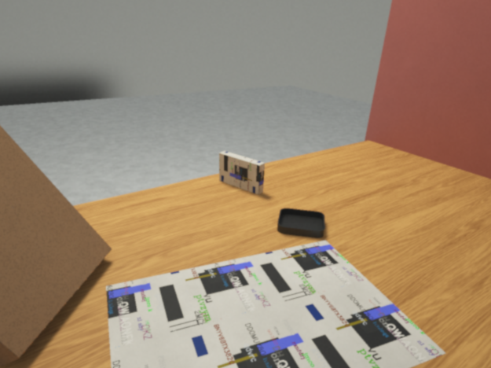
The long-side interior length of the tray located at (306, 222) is 0.07 m.
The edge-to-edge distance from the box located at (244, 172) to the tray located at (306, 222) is 0.08 m.
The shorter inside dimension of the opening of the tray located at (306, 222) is 0.06 m.
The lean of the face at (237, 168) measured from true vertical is 0°.
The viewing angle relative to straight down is 66°.
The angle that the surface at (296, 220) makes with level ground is 0°.
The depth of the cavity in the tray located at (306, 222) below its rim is 0.01 m.
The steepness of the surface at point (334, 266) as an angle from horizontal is 0°.
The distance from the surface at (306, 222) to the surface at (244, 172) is 0.16 m.
